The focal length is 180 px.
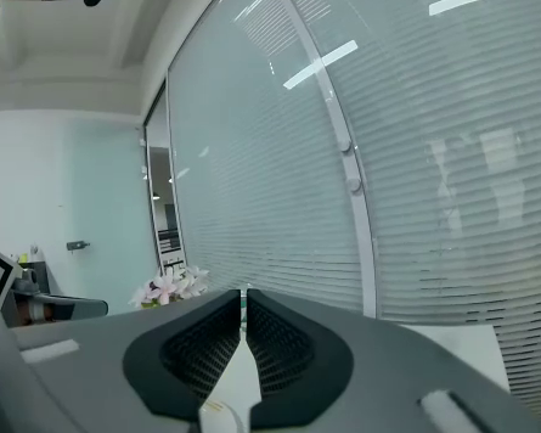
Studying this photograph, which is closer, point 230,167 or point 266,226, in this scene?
point 266,226

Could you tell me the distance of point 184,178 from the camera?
3.409 ft

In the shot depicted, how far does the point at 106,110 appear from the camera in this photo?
1432 millimetres

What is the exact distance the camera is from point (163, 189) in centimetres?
192.4

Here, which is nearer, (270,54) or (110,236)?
(270,54)

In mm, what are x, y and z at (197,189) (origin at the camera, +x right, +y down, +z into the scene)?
(-395, -146, 937)

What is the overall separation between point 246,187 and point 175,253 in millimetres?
1710

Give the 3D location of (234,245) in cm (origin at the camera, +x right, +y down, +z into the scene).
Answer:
(-15.7, 12.6, 78.8)

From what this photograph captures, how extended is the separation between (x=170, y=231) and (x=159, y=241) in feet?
0.565

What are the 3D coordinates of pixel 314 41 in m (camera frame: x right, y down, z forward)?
(0.148, -0.510, 0.409)

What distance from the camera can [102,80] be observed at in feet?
4.504

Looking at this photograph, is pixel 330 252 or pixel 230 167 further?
pixel 230 167

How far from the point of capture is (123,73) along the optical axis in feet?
5.118

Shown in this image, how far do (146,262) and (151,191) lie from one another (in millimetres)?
795

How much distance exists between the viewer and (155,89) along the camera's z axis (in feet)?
4.311

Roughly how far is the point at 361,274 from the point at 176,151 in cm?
120.5

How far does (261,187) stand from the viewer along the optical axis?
0.641 m

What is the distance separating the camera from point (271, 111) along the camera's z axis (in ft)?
1.841

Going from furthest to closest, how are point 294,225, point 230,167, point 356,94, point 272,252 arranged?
1. point 230,167
2. point 272,252
3. point 294,225
4. point 356,94

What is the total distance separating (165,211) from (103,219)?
692 millimetres

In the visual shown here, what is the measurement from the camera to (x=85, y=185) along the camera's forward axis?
1265 mm

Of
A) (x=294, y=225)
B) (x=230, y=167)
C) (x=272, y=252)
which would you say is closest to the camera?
(x=294, y=225)

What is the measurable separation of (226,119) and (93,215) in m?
1.709
